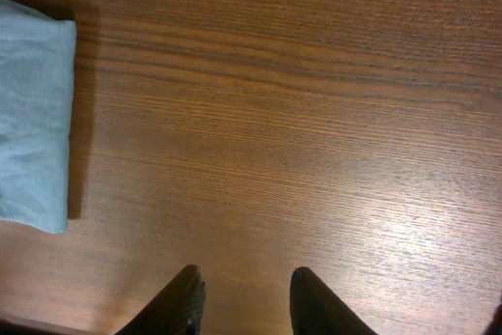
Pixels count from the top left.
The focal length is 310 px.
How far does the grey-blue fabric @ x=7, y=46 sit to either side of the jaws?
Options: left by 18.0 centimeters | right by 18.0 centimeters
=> left by 18.0 centimeters
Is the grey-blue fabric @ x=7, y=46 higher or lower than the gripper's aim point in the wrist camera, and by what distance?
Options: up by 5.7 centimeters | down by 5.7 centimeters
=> up by 5.7 centimeters
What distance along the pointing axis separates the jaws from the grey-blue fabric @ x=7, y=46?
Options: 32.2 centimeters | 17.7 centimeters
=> 17.7 centimeters
